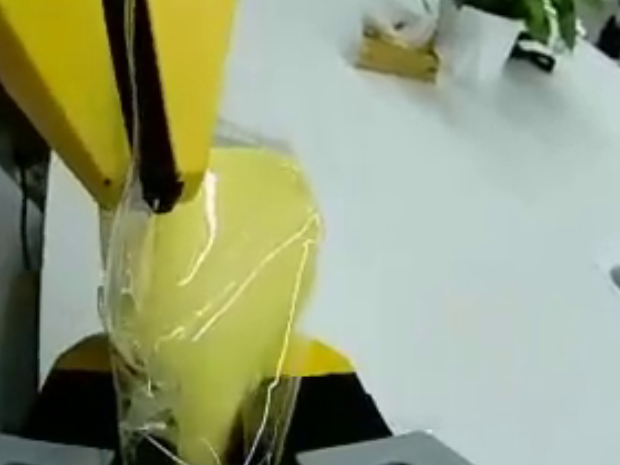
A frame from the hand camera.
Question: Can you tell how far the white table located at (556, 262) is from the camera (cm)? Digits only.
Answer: 48.4

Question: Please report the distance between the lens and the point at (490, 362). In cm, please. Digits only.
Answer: 39.5

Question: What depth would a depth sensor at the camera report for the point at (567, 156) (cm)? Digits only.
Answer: 62.7

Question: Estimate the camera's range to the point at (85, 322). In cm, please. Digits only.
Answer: 35.8

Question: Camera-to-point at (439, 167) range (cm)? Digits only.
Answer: 56.7

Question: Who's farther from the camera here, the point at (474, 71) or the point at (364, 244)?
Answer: point at (474, 71)

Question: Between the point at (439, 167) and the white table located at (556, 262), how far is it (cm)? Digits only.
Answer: 19.1

